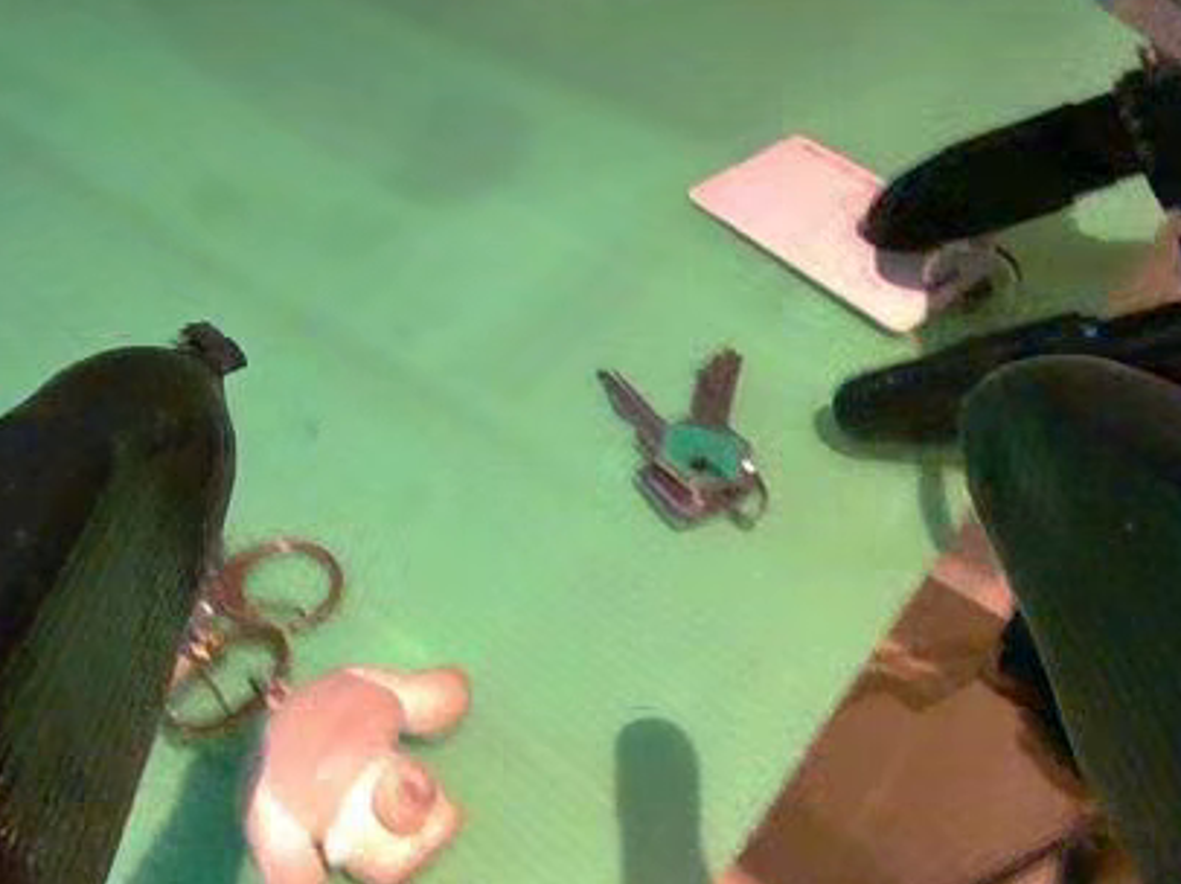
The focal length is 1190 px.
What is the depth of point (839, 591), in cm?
26.8
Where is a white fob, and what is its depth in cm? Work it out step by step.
Location: (341, 772)
Edges: (349, 877), (364, 668)
Size in pixels = √((364 − 349)² + (877 − 668)²) = 210 px
Physical size ≈ 3.9 cm
Depth = focal length × physical size ÷ size in pixels = 1190 × 3.9 ÷ 210 = 22.1 cm
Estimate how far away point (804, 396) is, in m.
0.310
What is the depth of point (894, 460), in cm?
29.4
